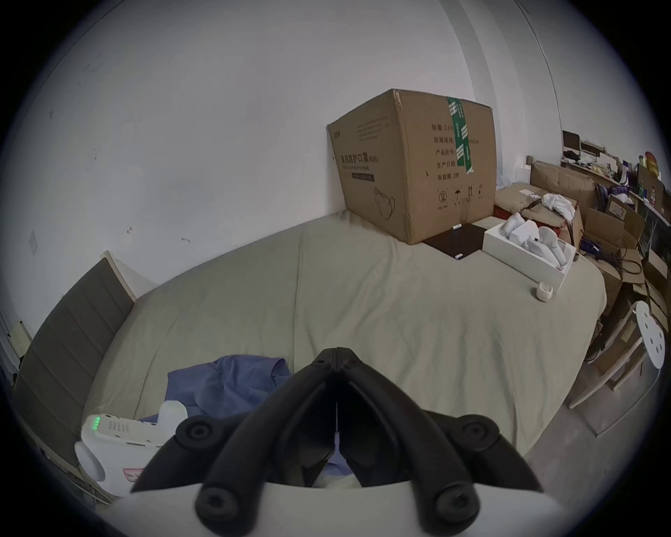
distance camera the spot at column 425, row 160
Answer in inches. Close to 19.8 inches.
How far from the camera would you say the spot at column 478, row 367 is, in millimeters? Roughly 249 millimeters from the viewpoint.
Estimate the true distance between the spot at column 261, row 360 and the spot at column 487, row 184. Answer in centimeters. Roughly 97.7 centimeters in a straight line.
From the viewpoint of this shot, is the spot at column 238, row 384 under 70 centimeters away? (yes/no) yes
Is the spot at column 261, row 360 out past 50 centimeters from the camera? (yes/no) no
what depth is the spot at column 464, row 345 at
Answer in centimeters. I'd estimate 29.2 centimeters.
